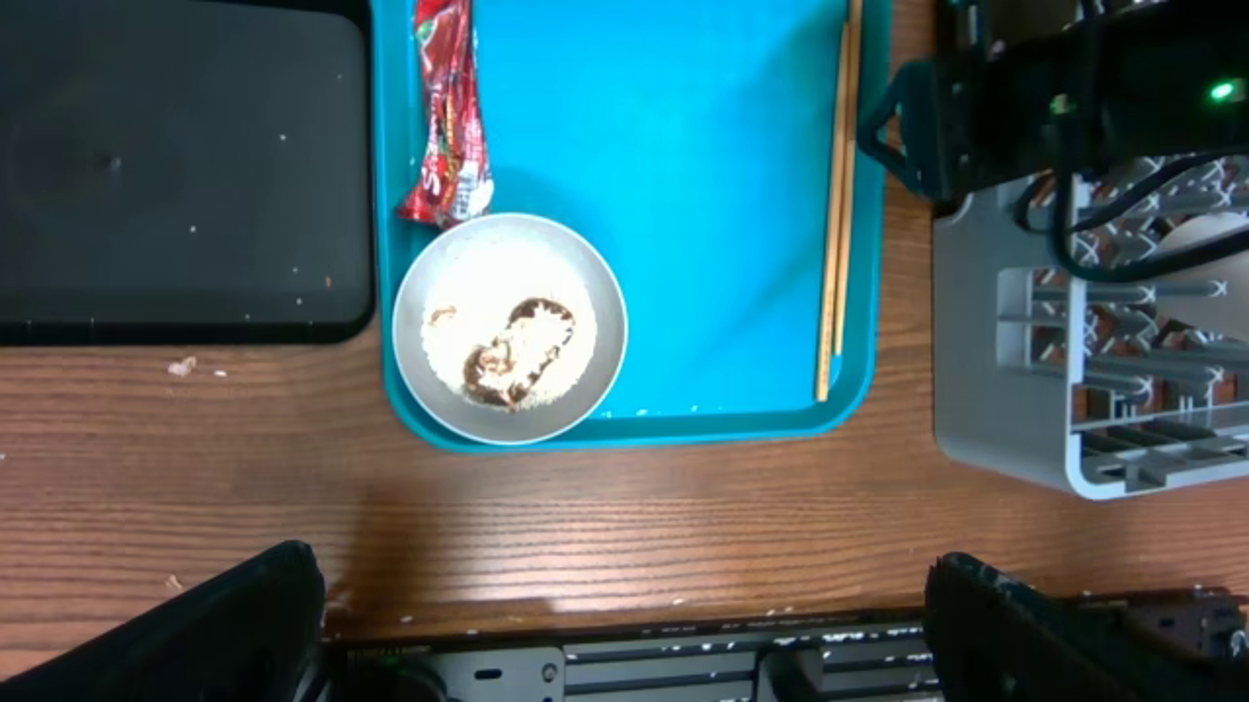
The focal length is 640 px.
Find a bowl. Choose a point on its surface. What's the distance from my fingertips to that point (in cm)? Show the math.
Where the fingertips would meet: at (620, 577), depth ≈ 9.5 cm
Bowl: at (500, 428), depth ≈ 34.2 cm
Ahead = object depth − fingertip depth = 34.2 − 9.5 = 24.7 cm
Right of the fingertips ≈ -6.7 cm
Down from the fingertips ≈ 0.7 cm
Total distance = √(ahead² + right² + down²) = √(24.7² + (-6.7)² + 0.7²) = 25.6 cm
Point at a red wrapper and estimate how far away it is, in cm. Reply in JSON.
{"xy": [449, 197], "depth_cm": 31.6}
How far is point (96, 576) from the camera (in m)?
0.338
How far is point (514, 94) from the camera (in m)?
0.359
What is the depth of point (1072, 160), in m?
0.259
